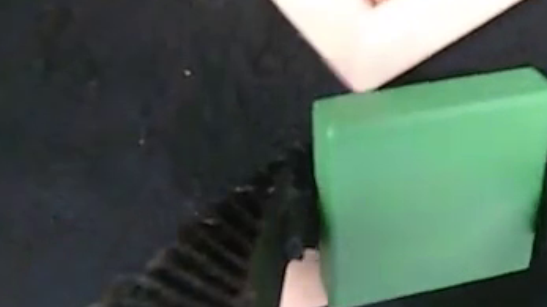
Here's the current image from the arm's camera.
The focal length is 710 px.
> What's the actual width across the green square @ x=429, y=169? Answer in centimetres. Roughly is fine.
Approximately 4 centimetres.
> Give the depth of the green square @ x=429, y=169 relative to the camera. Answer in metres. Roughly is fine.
The depth is 0.11 metres.
